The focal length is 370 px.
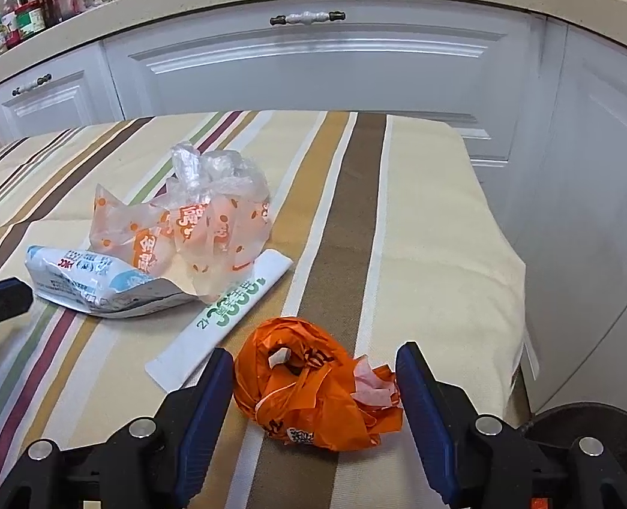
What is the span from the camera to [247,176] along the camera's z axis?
0.22 meters

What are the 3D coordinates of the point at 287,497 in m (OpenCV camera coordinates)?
(-0.009, 0.087, 0.111)

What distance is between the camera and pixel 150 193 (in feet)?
0.89

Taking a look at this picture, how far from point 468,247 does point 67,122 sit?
78.8cm

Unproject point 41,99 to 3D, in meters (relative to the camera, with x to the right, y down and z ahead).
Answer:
(-0.582, -0.337, 0.578)

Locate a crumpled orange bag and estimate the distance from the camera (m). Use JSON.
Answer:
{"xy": [309, 389], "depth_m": 0.104}

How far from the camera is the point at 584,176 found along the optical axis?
44.0cm

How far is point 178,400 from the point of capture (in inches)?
3.39

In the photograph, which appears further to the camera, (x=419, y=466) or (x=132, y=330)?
(x=132, y=330)

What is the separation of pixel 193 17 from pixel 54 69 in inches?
12.63

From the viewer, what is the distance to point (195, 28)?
51.5 cm

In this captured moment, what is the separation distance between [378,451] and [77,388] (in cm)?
14.3

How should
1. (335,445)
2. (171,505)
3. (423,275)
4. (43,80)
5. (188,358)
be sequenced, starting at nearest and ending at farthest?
(171,505) → (335,445) → (188,358) → (423,275) → (43,80)

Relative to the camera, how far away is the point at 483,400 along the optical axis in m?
0.13

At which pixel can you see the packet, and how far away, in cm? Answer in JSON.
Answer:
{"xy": [93, 282], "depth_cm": 16.1}

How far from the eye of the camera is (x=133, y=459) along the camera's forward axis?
62 millimetres

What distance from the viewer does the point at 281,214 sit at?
0.23m

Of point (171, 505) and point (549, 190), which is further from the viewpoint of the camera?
point (549, 190)

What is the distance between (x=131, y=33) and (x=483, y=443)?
723 mm
